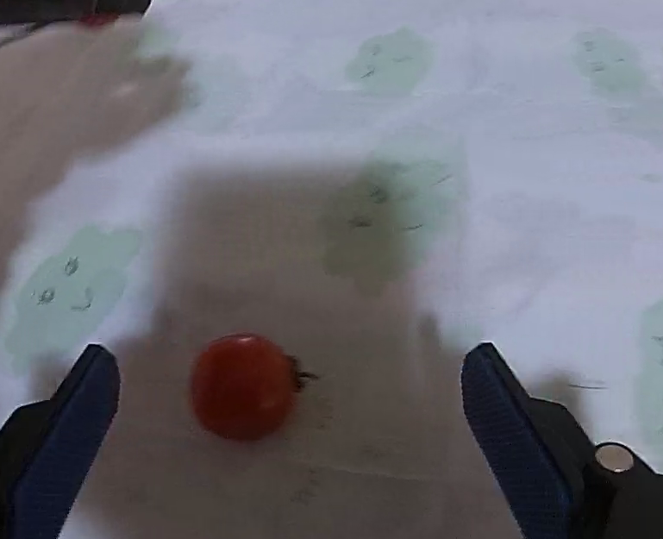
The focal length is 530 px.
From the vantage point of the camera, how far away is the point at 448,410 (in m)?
0.143

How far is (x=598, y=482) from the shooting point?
0.072 meters

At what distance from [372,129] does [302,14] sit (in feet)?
0.444

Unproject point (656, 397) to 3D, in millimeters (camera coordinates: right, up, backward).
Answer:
(98, -41, -135)

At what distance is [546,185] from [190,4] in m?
0.288

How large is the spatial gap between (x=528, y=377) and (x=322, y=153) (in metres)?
0.124

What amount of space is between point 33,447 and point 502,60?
0.265m

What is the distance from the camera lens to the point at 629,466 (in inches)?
2.88

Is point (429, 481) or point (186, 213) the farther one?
point (186, 213)

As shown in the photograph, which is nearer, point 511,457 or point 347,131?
point 511,457

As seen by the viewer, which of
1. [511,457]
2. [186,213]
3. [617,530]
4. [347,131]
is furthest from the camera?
[347,131]

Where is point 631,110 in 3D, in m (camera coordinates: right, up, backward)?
(0.146, 0.071, -0.217)

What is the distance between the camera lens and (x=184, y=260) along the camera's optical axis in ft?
0.616

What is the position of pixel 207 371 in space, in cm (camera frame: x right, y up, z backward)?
(-3.2, -2.7, -13.5)

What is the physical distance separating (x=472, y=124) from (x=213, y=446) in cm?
16.7

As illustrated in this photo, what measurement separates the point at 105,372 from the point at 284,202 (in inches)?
4.49

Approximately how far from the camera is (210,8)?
334 millimetres

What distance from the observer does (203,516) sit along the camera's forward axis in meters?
0.129

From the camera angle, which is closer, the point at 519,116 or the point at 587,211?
the point at 587,211

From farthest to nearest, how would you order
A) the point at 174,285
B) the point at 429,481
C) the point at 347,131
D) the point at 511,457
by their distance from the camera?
the point at 347,131
the point at 174,285
the point at 429,481
the point at 511,457

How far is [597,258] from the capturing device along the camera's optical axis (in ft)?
0.554

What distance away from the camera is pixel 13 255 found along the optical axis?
19.7 centimetres

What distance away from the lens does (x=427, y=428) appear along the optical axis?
141 mm
